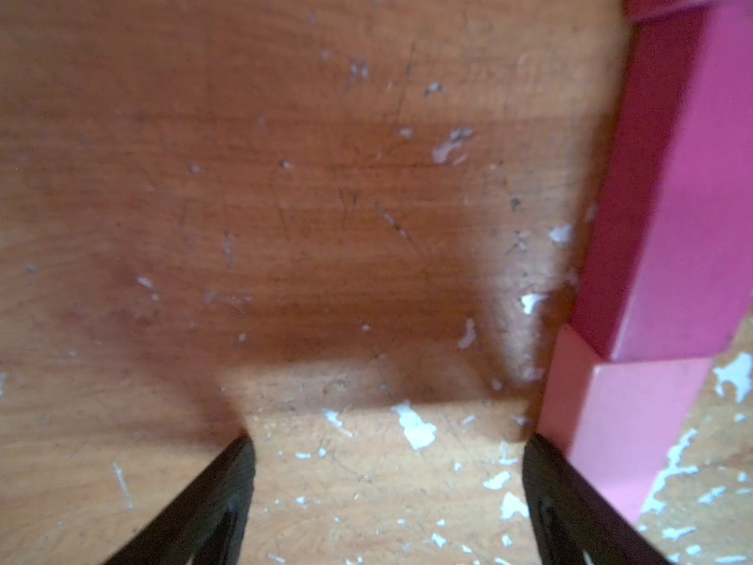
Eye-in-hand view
Which way is the light pink block @ (615, 412) from the gripper, left or right?
[A] left
[B] right
B
how much do i slide the jaws over and up or down so they're lined up on the magenta block @ (728, 110)
[A] right 54 millimetres, down 87 millimetres
[B] right 54 millimetres, up 87 millimetres
[C] left 54 millimetres, down 87 millimetres
[D] left 54 millimetres, up 87 millimetres
B
The light pink block @ (615, 412) relative to the end effector axis, up/down, as seen from the wrist camera?
[A] up 26 millimetres
[B] down 26 millimetres
A
